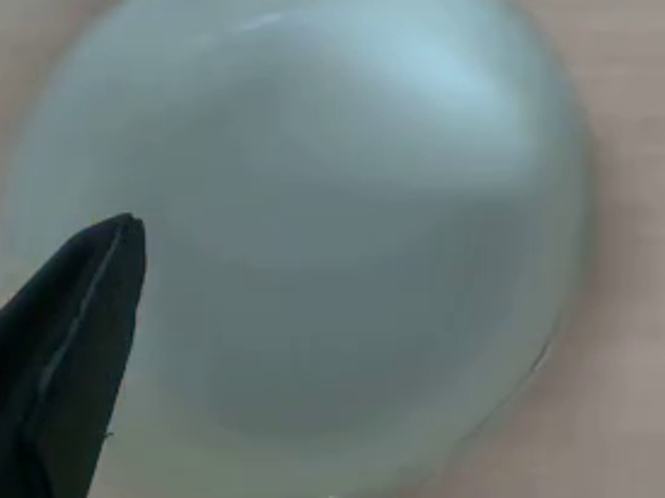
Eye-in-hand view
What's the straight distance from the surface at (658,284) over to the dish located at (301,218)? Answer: about 8.7 centimetres
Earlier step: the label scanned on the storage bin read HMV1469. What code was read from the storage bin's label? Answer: The label on the storage bin read HMV1469.
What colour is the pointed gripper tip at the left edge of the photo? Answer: Black
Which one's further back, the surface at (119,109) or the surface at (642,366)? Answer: the surface at (119,109)
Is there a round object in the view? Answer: Yes, there is.
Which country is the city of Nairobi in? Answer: Nairobi is in Kenya.
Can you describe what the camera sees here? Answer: A large, smooth, round object in pale grey-green fills most of the view, with a soft shine near its top right. It is on a blurry, light pinkish-beige surface. A dark, pointed gripper finger reaches in from the lower left.
